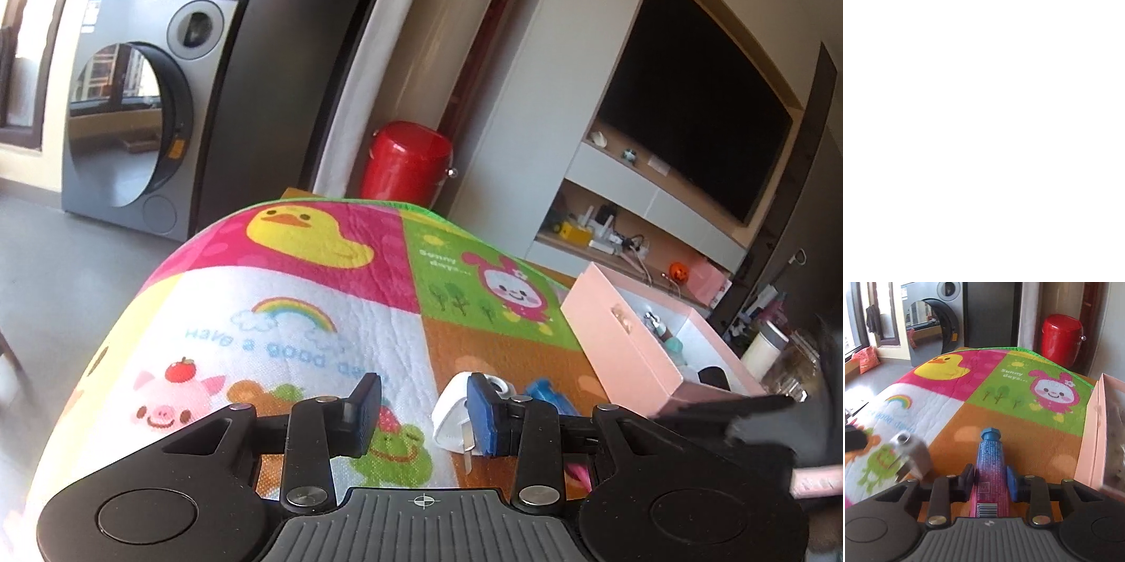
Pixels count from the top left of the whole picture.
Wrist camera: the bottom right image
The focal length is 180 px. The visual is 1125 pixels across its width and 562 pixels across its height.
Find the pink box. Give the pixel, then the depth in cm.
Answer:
(1094, 437), 15.2 cm

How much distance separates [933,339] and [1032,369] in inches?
43.40

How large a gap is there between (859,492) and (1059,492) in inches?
7.66

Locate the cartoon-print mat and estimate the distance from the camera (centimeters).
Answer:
(963, 399), 26.6 centimeters

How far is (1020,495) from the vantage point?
8.7cm

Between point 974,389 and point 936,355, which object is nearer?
point 974,389

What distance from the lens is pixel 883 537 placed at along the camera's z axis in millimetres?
41

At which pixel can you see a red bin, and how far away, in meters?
(1060, 337), 0.869 meters

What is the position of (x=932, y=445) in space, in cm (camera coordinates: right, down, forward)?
(-6.3, 2.8, 20.3)

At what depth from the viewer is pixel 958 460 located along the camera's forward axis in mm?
189

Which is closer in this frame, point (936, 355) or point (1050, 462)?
point (1050, 462)

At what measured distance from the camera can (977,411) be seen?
0.248m

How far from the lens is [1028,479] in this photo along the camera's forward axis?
0.091m

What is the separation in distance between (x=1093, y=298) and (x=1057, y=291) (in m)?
0.531

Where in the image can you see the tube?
[991,470]

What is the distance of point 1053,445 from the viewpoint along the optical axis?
20.5 centimetres

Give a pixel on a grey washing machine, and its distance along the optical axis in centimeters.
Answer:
(933, 319), 106.4 centimeters

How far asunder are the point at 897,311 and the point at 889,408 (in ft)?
5.155

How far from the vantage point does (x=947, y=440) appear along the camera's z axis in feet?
0.685

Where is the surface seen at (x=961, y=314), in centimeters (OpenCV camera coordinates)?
(-16.2, -73.3, 104.2)

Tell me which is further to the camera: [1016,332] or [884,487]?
[1016,332]

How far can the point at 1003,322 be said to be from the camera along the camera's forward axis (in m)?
0.993
